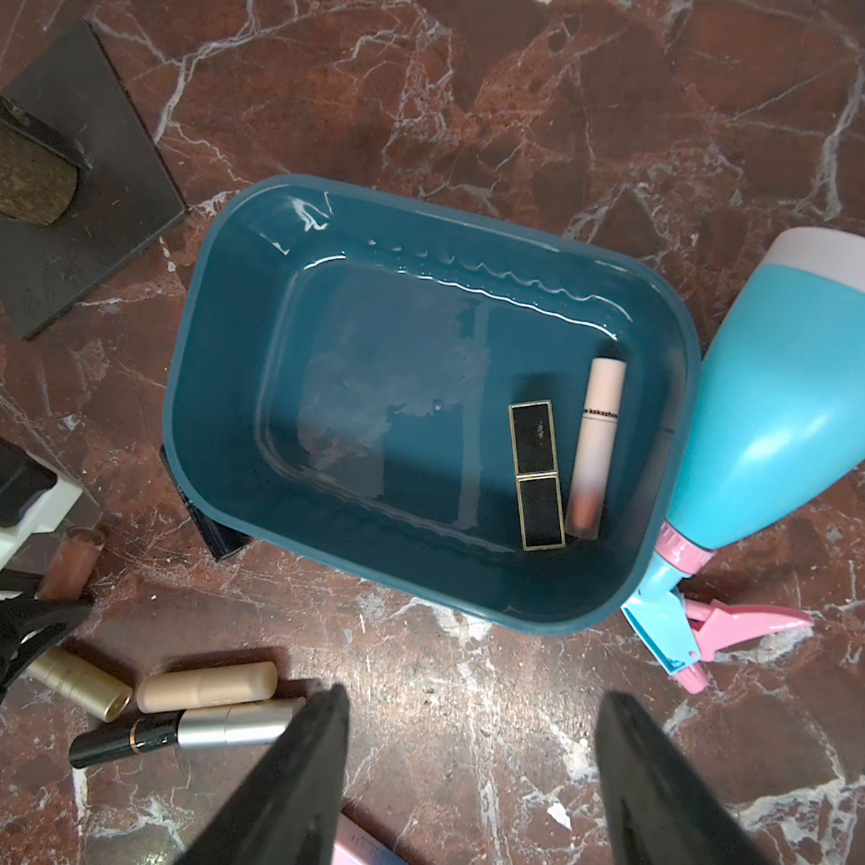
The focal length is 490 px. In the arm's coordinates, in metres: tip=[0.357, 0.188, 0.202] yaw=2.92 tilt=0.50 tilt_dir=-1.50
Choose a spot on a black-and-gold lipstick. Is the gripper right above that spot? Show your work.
Black-and-gold lipstick: at (535, 476)
Where the gripper would land: (519, 540)
Error right in the image ≈ 0.008 m
Error up in the image ≈ 0.032 m
Image right, in the arm's axes = (cos(yaw), sin(yaw)) = (cos(2.92), sin(2.92)) = (-0.976, 0.220)
Image up, in the arm's axes = (-sin(yaw), cos(yaw)) = (-0.220, -0.976)
Move = error right × image right + error up × image up = 0.008 × (-0.976, 0.220) + 0.032 × (-0.220, -0.976) = (-0.015, -0.029) m
New position = tip + move = (0.357, 0.188) + (-0.015, -0.029) = (0.342, 0.159) m
Length of the move = √((-0.015)² + (-0.029)²) = 0.033 m
Lined up (within 0.02 m)? 0.033 ≥ 0.02, so no
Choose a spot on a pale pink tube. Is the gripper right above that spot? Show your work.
Pale pink tube: at (595, 442)
Where the gripper would land: (519, 540)
Error right in the image ≈ 0.039 m
Error up in the image ≈ 0.050 m
Image right, in the arm's axes = (cos(yaw), sin(yaw)) = (cos(2.92), sin(2.92)) = (-0.976, 0.220)
Image up, in the arm's axes = (-sin(yaw), cos(yaw)) = (-0.220, -0.976)
Move = error right × image right + error up × image up = 0.039 × (-0.976, 0.220) + 0.050 × (-0.220, -0.976) = (-0.049, -0.040) m
New position = tip + move = (0.357, 0.188) + (-0.049, -0.040) = (0.308, 0.148) m
Length of the move = √((-0.049)² + (-0.040)²) = 0.063 m
Lined up (within 0.02 m)? 0.063 ≥ 0.02, so no
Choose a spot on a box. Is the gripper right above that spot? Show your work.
Box: at (182, 375)
Where the gripper would land: (519, 540)
Error right in the image ≈ -0.167 m
Error up in the image ≈ 0.079 m
Image right, in the arm's axes = (cos(yaw), sin(yaw)) = (cos(2.92), sin(2.92)) = (-0.976, 0.220)
Image up, in the arm's axes = (-sin(yaw), cos(yaw)) = (-0.220, -0.976)
Move = error right × image right + error up × image up = -0.167 × (-0.976, 0.220) + 0.079 × (-0.220, -0.976) = (0.146, -0.114) m
New position = tip + move = (0.357, 0.188) + (0.146, -0.114) = (0.503, 0.074) m
Length of the move = √(0.146² + (-0.114)²) = 0.185 m
Lined up (within 0.02 m)? 0.185 ≥ 0.02, so no
